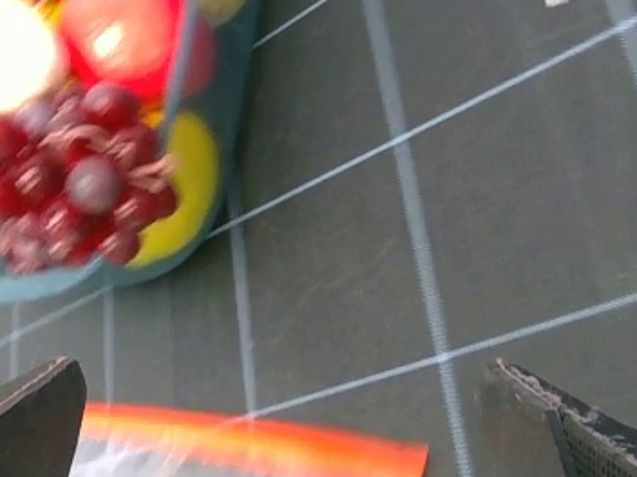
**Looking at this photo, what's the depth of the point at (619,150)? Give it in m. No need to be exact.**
0.27 m

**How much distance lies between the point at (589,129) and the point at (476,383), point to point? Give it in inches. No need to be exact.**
4 in

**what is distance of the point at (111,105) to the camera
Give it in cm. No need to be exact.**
28 cm

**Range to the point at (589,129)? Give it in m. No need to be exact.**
0.28 m

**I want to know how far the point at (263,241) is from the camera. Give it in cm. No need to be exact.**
37 cm

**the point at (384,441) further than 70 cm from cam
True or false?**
False

